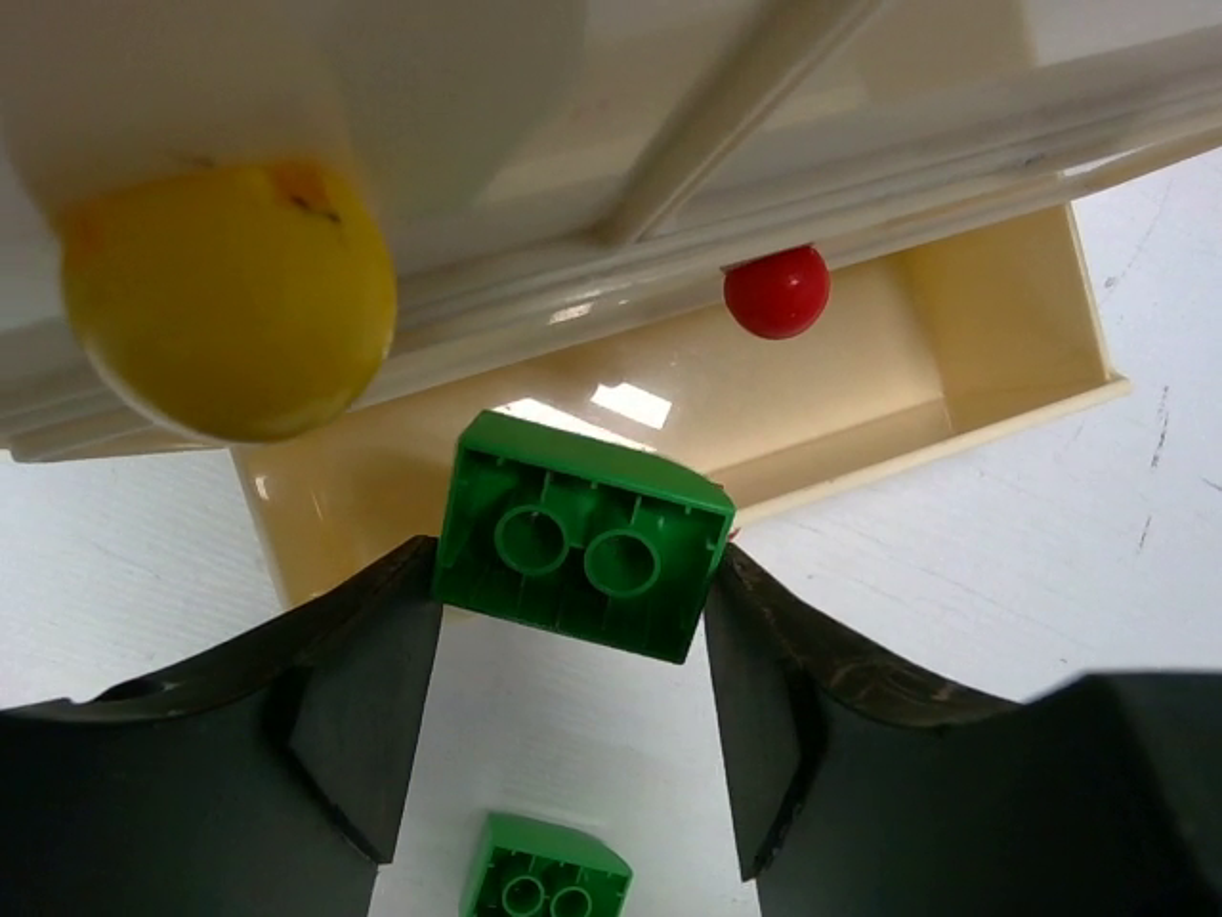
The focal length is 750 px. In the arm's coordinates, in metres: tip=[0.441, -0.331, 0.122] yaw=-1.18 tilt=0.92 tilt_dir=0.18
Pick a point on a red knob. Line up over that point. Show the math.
Red knob: pixel (778, 295)
Going straight down, the gripper lands at: (569, 550)
Offset right in the picture ≈ 0.032 m
Offset up in the picture ≈ 0.047 m
Picture right, in the arm's axes = (cos(yaw), sin(yaw)) = (cos(-1.18), sin(-1.18)) = (0.381, -0.925)
Picture up, in the arm's axes = (-sin(yaw), cos(yaw)) = (0.925, 0.381)
Move = offset right * picture right + offset up * picture up = 0.032 * (0.381, -0.925) + 0.047 * (0.925, 0.381) = (0.056, -0.012) m
Target = tip + move = (0.441, -0.331) + (0.056, -0.012) = (0.497, -0.343) m
Distance to move = sqrt(0.056^2 + (-0.012)^2) = 0.057 m
Lined up to begin with (within 0.02 m)? 0.057 >= 0.02, so no
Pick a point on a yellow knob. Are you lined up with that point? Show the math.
Yellow knob: pixel (231, 291)
Going straight down, the gripper lands at: (569, 550)
Offset right in the picture ≈ -0.042 m
Offset up in the picture ≈ 0.027 m
Picture right, in the arm's axes = (cos(yaw), sin(yaw)) = (cos(-1.18), sin(-1.18)) = (0.381, -0.925)
Picture up, in the arm's axes = (-sin(yaw), cos(yaw)) = (0.925, 0.381)
Move = offset right * picture right + offset up * picture up = -0.042 * (0.381, -0.925) + 0.027 * (0.925, 0.381) = (0.009, 0.049) m
Target = tip + move = (0.441, -0.331) + (0.009, 0.049) = (0.450, -0.282) m
Distance to move = sqrt(0.009^2 + 0.049^2) = 0.050 m
Lined up (within 0.02 m)? 0.050 >= 0.02, so no
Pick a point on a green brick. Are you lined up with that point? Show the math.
Green brick: pixel (537, 868)
Going straight down, the gripper lands at: (569, 550)
Offset right in the picture ≈ 0.008 m, ignoring height (the point only appears left of the landing spot because of the viewpoint)
Offset up in the picture ≈ -0.112 m
Picture right, in the arm's axes = (cos(yaw), sin(yaw)) = (cos(-1.18), sin(-1.18)) = (0.381, -0.925)
Picture up, in the arm's axes = (-sin(yaw), cos(yaw)) = (0.925, 0.381)
Move = offset right * picture right + offset up * picture up = 0.008 * (0.381, -0.925) + (-0.112) * (0.925, 0.381) = (-0.101, -0.050) m
Target = tip + move = (0.441, -0.331) + (-0.101, -0.050) = (0.340, -0.381) m
Distance to move = sqrt((-0.101)^2 + (-0.050)^2) = 0.113 m
Lined up (within 0.02 m)? 0.113 >= 0.02, so no
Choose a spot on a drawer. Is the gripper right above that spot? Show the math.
Drawer: pixel (957, 342)
Going straight down, the gripper lands at: (569, 550)
Offset right in the picture ≈ 0.153 m
Offset up in the picture ≈ 0.059 m
Picture right, in the arm's axes = (cos(yaw), sin(yaw)) = (cos(-1.18), sin(-1.18)) = (0.381, -0.925)
Picture up, in the arm's axes = (-sin(yaw), cos(yaw)) = (0.925, 0.381)
Move = offset right * picture right + offset up * picture up = 0.153 * (0.381, -0.925) + 0.059 * (0.925, 0.381) = (0.113, -0.119) m
Target = tip + move = (0.441, -0.331) + (0.113, -0.119) = (0.554, -0.450) m
Distance to move = sqrt(0.113^2 + (-0.119)^2) = 0.164 m
Lined up (within 0.02 m)? 0.164 >= 0.02, so no
